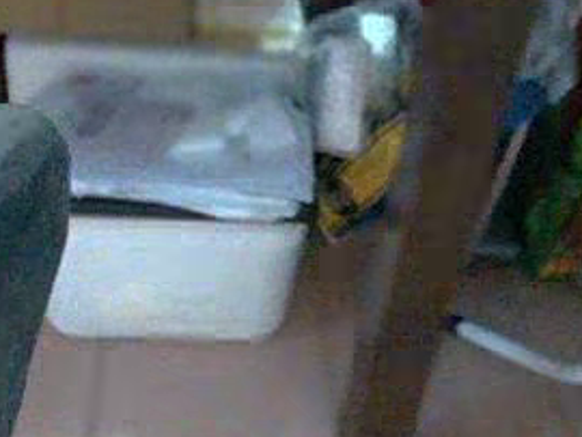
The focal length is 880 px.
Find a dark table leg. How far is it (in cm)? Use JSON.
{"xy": [479, 24], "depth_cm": 63.5}
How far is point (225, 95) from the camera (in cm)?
106.3
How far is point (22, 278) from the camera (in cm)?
8.5
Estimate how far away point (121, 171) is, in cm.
94.6
